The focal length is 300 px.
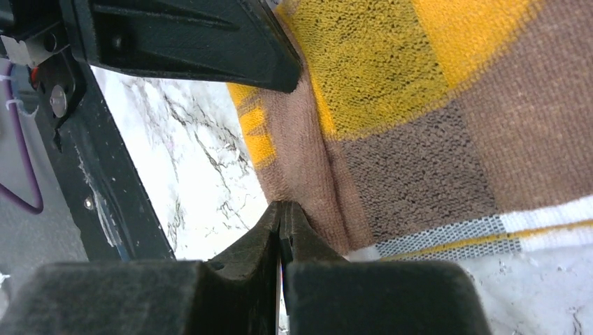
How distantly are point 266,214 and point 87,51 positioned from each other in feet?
0.30

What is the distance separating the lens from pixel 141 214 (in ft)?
0.80

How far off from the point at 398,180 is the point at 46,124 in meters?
0.37

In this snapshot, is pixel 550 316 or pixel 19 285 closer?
pixel 550 316

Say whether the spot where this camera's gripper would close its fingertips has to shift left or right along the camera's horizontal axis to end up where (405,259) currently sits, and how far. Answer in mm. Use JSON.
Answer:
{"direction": "right", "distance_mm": 51}

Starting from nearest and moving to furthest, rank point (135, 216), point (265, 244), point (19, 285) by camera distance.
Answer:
1. point (265, 244)
2. point (135, 216)
3. point (19, 285)

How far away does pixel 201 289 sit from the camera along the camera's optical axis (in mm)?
34

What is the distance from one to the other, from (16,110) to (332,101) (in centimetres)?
42.1

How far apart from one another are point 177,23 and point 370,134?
8.7cm

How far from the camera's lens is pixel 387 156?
4.78 inches

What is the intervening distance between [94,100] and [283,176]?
8.70 inches

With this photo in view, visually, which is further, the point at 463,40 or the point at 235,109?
the point at 235,109

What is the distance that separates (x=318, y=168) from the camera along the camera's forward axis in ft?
0.44

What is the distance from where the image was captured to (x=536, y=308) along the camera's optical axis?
0.11 meters

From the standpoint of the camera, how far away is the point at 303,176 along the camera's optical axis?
0.14 m

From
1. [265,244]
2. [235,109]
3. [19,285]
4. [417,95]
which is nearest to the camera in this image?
[265,244]

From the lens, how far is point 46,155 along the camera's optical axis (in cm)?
32.7

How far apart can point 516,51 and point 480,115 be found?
0.85 inches

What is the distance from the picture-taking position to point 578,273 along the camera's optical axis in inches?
4.08

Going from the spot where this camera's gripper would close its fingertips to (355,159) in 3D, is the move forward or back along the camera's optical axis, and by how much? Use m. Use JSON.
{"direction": "back", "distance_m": 0.020}

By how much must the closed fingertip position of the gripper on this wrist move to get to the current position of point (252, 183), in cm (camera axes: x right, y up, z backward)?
(-2.0, 1.0, -2.8)

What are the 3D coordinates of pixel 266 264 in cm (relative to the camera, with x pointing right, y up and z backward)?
(-0.8, -2.3, -7.4)

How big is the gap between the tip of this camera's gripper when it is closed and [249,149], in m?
0.04

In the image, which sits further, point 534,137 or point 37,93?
point 37,93

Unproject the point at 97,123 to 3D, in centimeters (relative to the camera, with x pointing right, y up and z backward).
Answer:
(-18.0, 4.1, -26.8)

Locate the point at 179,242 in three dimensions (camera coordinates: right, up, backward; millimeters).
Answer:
(-87, -53, -220)

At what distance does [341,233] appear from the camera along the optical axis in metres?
0.13
